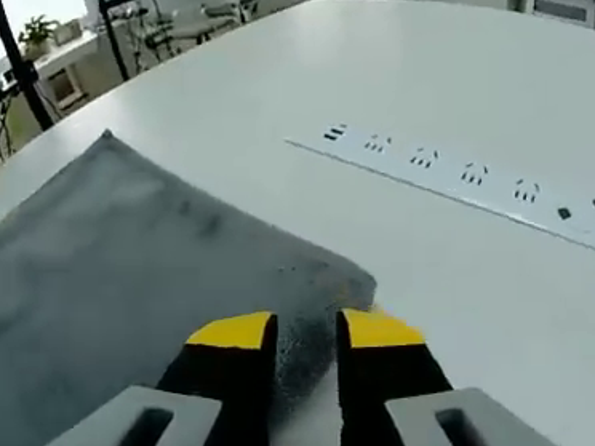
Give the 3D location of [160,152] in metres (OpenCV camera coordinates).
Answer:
(-0.143, -0.070, 0.329)

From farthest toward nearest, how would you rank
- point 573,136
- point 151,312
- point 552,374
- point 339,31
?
point 339,31
point 573,136
point 151,312
point 552,374

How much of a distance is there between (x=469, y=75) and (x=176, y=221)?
13.65 inches

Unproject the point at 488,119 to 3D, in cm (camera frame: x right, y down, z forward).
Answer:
(17.7, -8.9, 26.7)

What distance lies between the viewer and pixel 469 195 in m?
0.212

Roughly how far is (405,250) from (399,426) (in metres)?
0.147

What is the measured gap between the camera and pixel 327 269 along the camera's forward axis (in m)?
0.192

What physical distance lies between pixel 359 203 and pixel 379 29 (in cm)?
42.8

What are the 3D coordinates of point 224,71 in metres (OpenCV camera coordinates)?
(-0.112, -0.228, 0.471)

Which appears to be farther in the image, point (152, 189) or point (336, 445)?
point (152, 189)

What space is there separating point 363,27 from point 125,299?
55.5cm

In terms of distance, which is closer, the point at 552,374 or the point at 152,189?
the point at 552,374

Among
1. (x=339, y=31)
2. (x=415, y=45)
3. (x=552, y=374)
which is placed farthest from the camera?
(x=339, y=31)

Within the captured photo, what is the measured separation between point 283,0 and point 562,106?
2.633 meters

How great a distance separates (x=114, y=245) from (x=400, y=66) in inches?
14.64

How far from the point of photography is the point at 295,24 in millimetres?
606

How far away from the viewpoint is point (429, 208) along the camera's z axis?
8.36 inches

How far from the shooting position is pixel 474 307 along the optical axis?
0.522ft

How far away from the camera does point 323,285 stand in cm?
18.5

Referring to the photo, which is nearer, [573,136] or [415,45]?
[573,136]

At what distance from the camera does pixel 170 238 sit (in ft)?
0.770

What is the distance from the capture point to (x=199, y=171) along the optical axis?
0.291 metres

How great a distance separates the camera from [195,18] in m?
2.690
